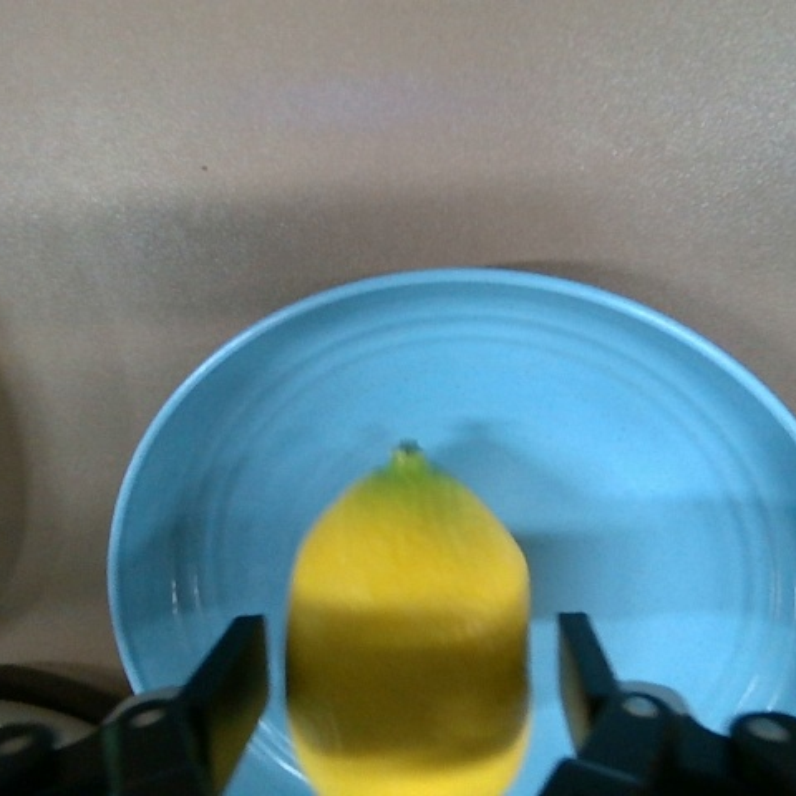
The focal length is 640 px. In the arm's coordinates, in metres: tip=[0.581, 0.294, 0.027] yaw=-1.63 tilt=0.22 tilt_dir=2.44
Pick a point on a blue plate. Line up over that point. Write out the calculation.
Blue plate: pixel (650, 481)
Going straight down, the gripper lands at: (412, 634)
Gap right in the picture: about 0.060 m
Gap up in the picture: about 0.035 m
Picture right, in the arm's axes = (cos(yaw), sin(yaw)) = (cos(-1.63), sin(-1.63)) = (-0.059, -0.998)
Picture up, in the arm's axes = (-sin(yaw), cos(yaw)) = (0.998, -0.059)
Move = gap right * picture right + gap up * picture up = 0.060 * (-0.059, -0.998) + 0.035 * (0.998, -0.059) = (0.031, -0.062) m
Goal = tip + move = (0.581, 0.294) + (0.031, -0.062) = (0.612, 0.232) m
Length of the move = sqrt(0.031^2 + (-0.062)^2) = 0.069 m
Lined up before the move (within 0.02 m)? 0.069 >= 0.02, so no
